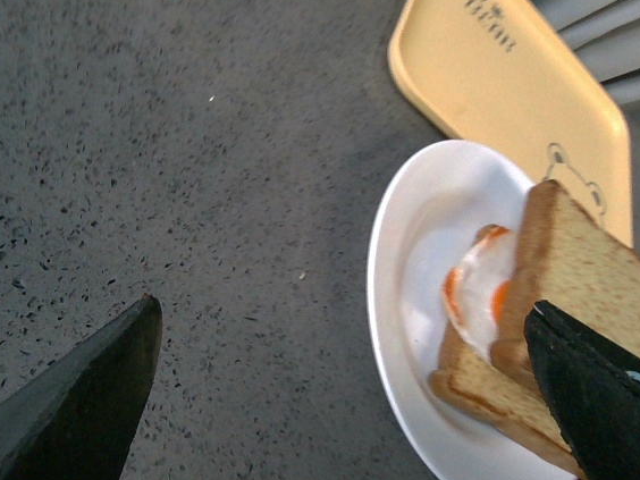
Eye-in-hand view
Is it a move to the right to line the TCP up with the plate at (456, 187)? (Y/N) Y
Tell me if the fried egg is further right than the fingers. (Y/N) Y
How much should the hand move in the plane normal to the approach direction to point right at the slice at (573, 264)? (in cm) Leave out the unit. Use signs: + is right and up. (+13.5, -7.0)
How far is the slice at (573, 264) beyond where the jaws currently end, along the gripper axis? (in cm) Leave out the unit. 11.4
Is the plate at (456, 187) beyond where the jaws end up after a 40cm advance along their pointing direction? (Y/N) N
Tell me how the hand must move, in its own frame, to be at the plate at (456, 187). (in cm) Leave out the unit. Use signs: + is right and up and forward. (+8.5, -5.0, +16.5)
